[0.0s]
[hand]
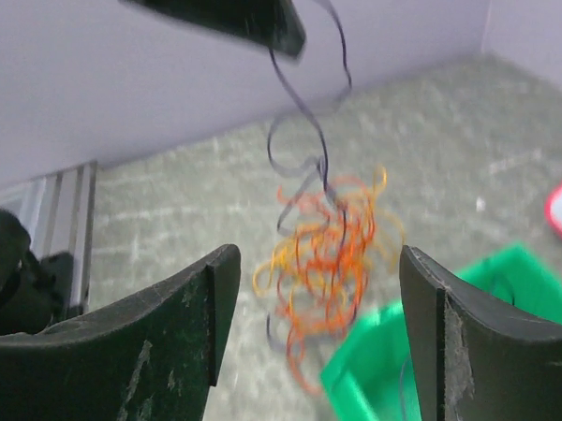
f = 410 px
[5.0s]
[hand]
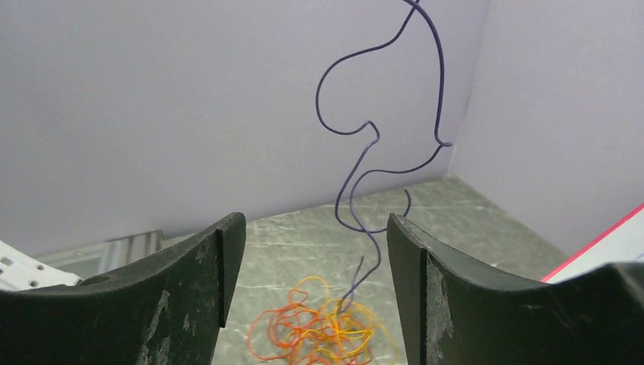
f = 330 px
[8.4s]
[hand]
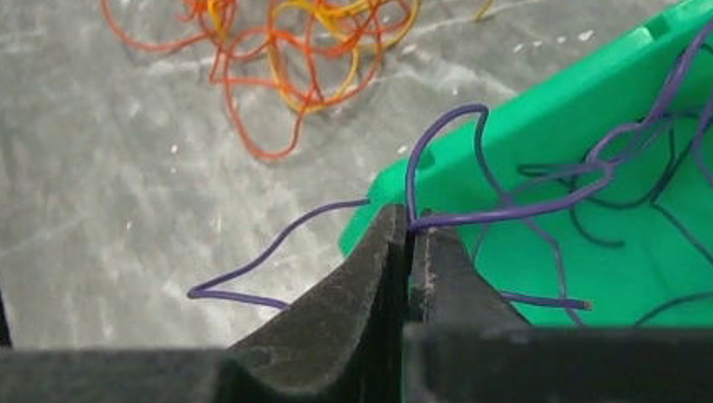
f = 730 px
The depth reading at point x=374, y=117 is thirty-four centimetres.
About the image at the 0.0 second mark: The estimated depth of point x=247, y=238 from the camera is forty-seven centimetres.
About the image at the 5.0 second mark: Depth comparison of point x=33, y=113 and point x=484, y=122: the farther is point x=484, y=122.
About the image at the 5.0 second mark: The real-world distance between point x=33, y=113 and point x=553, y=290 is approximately sixty-four centimetres.
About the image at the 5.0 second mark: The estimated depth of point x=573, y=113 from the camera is fifty-six centimetres.
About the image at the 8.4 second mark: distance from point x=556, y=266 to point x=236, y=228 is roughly fifteen centimetres
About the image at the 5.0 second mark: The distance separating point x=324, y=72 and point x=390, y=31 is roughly fifteen centimetres.
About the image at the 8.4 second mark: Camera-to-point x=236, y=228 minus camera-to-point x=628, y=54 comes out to fourteen centimetres.
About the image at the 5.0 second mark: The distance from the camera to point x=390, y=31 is sixty-three centimetres.
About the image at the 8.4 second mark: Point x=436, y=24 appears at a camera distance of thirty-four centimetres.
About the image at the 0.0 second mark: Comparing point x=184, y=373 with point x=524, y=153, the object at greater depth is point x=524, y=153.
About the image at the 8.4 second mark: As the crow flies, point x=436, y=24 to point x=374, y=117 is five centimetres.
